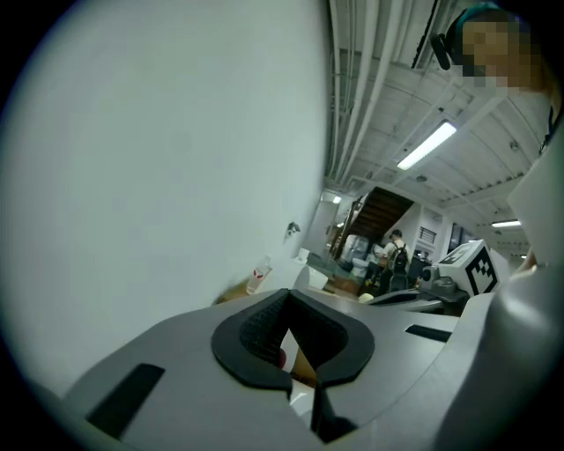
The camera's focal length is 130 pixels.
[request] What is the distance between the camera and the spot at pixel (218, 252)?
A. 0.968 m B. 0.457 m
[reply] B.
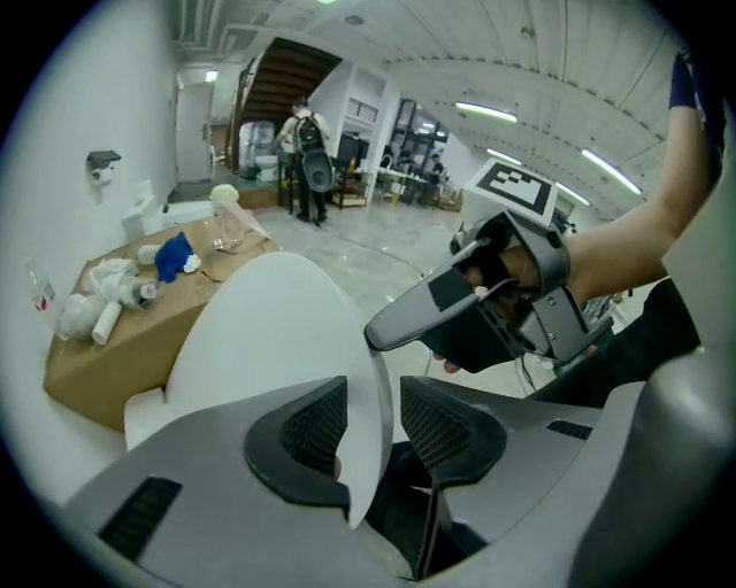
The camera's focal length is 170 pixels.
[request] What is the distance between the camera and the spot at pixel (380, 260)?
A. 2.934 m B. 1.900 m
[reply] B.
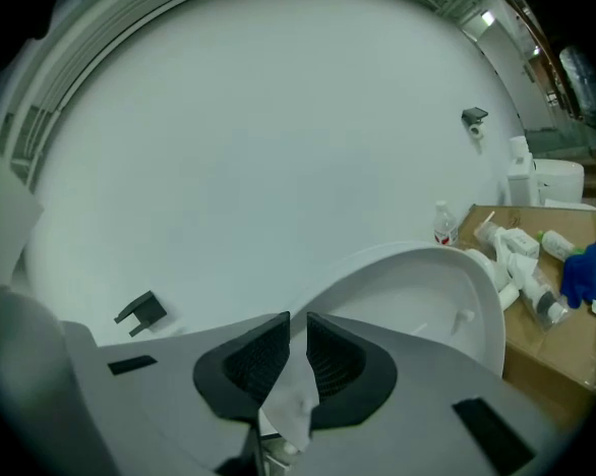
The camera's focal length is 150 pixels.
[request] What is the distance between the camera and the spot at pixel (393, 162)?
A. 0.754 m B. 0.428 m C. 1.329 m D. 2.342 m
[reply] B.
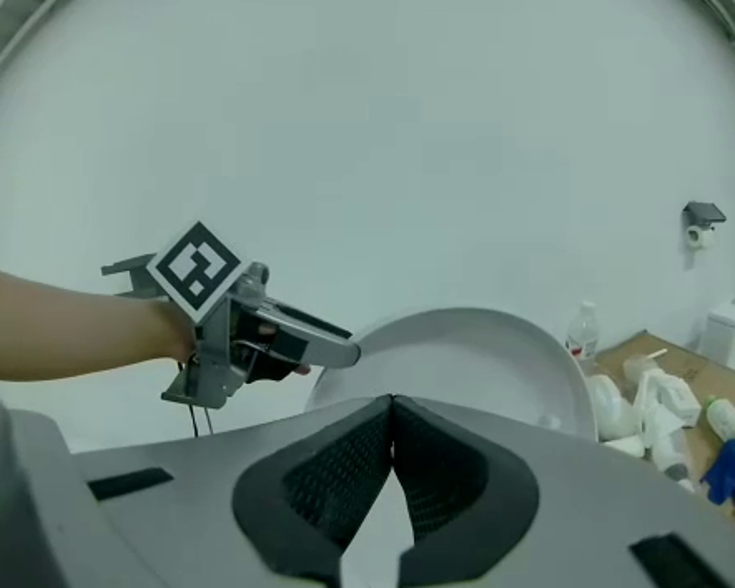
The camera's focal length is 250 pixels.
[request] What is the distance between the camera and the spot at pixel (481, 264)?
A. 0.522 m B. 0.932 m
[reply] A.
